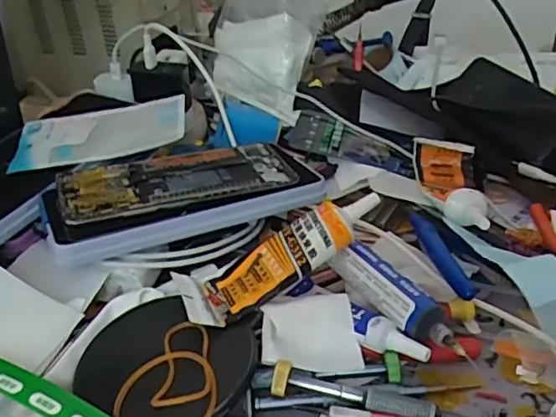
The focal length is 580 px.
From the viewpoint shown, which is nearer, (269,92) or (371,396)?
(371,396)

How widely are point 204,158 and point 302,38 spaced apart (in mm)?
204

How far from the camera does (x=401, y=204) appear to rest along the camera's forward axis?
0.438 meters

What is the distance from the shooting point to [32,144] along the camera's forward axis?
478mm

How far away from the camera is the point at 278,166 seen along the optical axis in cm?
44.0

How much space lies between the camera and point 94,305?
0.383m

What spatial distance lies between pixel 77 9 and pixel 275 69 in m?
0.229

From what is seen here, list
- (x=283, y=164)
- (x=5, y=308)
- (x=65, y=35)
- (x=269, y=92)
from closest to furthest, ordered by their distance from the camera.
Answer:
(x=5, y=308), (x=283, y=164), (x=269, y=92), (x=65, y=35)

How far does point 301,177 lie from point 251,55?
0.719ft

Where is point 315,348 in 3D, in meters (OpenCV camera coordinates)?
(0.021, 0.079, 0.328)

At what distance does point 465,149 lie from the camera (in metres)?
0.451

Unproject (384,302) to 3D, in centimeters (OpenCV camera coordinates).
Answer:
(6.1, 5.4, 33.2)

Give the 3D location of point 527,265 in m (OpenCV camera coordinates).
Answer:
(0.149, 0.034, 0.350)

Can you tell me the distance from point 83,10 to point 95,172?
0.283 metres

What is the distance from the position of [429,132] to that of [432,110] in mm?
84

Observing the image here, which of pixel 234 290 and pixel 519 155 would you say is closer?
pixel 234 290

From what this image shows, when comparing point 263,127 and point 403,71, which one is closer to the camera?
point 263,127

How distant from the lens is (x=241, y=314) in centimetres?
33.5

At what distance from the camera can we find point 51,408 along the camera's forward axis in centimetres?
28.2

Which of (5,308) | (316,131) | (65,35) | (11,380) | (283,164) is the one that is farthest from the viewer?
(65,35)

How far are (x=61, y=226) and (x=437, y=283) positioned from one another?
240mm

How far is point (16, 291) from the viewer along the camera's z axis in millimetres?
349

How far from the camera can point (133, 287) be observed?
0.370m
